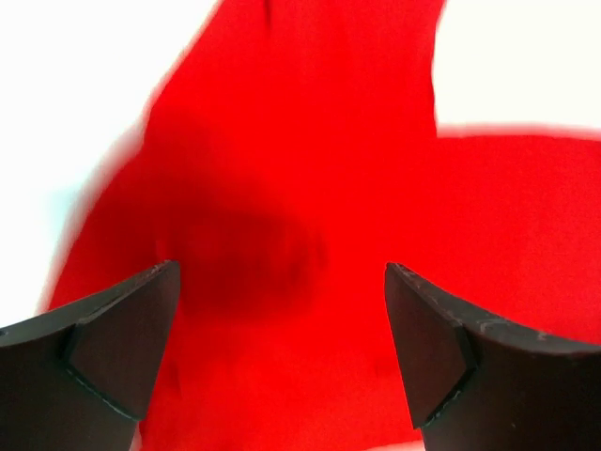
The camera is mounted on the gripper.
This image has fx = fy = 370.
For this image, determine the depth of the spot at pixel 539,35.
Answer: Around 0.258 m
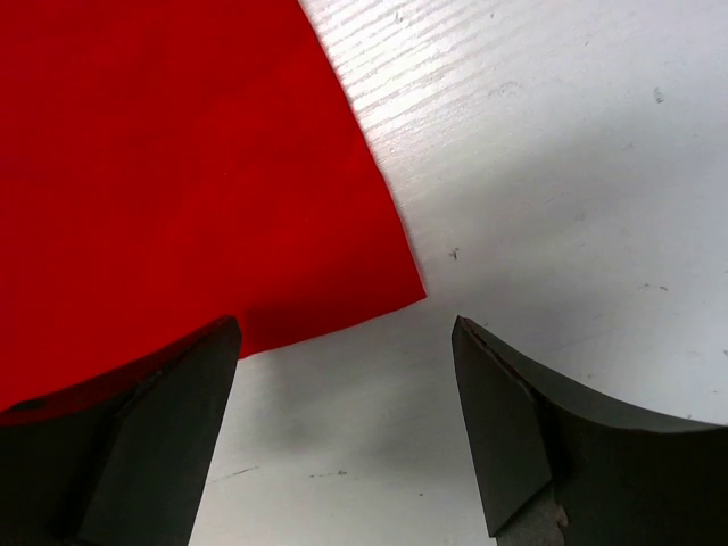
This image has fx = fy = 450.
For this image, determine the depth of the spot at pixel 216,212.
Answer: Around 0.152 m
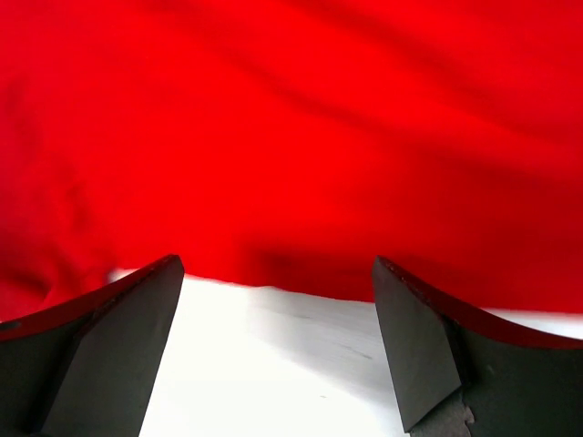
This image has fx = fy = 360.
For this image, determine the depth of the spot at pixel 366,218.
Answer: Around 0.181 m
